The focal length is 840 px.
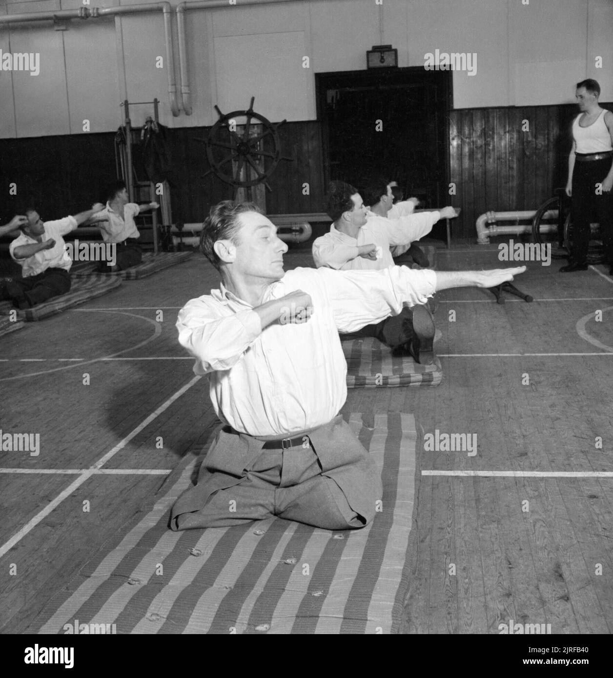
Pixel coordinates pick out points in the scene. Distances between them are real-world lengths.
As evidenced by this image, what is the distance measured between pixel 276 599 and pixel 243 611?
0.31 feet

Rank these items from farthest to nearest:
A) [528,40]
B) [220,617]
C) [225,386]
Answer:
[528,40] → [225,386] → [220,617]

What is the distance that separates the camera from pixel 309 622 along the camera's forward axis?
2014 mm

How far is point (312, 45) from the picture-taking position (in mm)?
10609

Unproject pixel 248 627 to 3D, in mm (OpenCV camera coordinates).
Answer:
(-139, 692, 2008)

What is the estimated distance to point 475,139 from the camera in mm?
10609

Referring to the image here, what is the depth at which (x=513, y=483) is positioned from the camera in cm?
301

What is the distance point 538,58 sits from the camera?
10273mm

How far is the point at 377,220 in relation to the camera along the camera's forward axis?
5316 millimetres

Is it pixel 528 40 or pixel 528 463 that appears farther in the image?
pixel 528 40

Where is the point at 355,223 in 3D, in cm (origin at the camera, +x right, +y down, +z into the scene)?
(28, -68, 490)

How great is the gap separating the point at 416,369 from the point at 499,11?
7411 mm

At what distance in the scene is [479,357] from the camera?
4.84 meters

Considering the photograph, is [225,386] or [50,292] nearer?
[225,386]

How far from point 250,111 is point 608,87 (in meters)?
4.42

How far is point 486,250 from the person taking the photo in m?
9.75

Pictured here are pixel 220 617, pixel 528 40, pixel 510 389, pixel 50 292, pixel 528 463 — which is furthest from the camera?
pixel 528 40

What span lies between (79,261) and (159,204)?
1315 mm

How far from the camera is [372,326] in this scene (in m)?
4.92

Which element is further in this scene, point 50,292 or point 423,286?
point 50,292

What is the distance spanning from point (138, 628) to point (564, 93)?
32.0ft

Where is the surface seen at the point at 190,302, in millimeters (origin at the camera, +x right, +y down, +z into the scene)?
(-354, -111, 2549)

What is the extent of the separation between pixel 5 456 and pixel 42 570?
117cm
